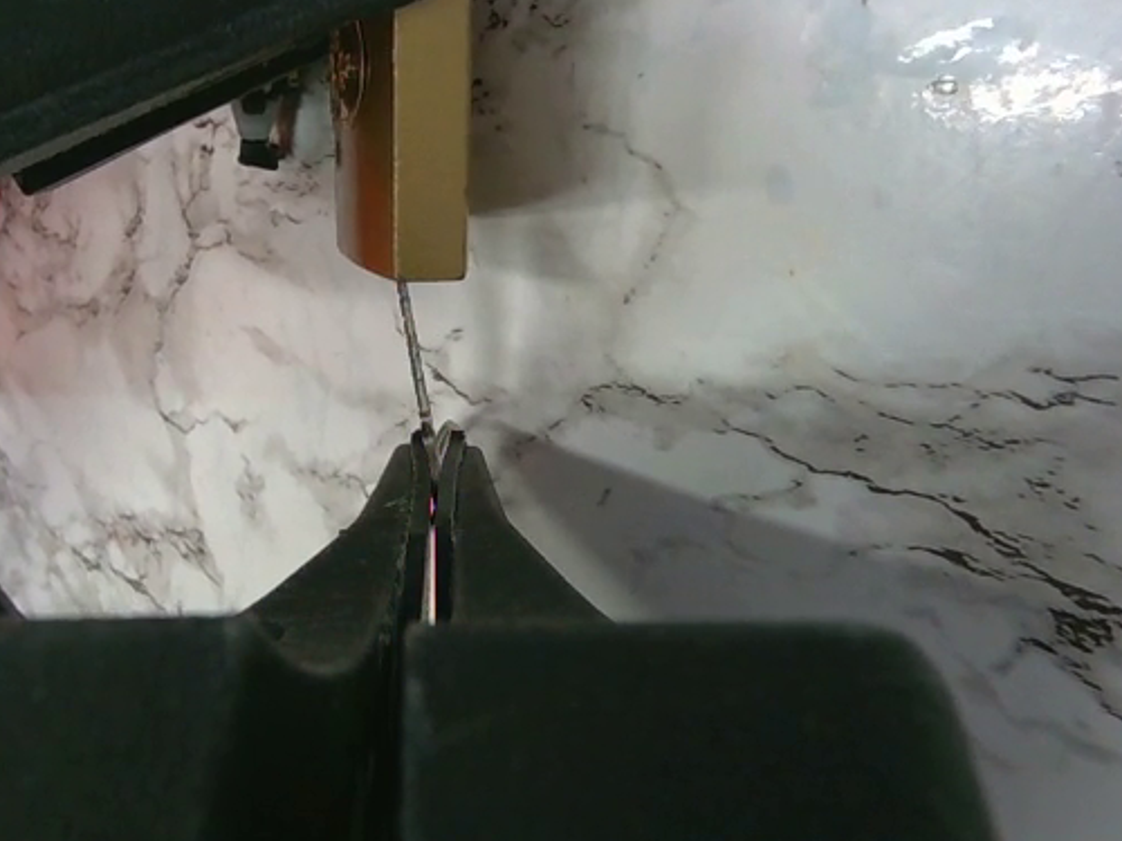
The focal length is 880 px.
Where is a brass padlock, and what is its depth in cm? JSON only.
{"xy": [400, 70], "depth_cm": 9.8}
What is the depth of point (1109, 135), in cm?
8.8
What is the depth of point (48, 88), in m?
0.09
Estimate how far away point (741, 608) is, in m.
0.13
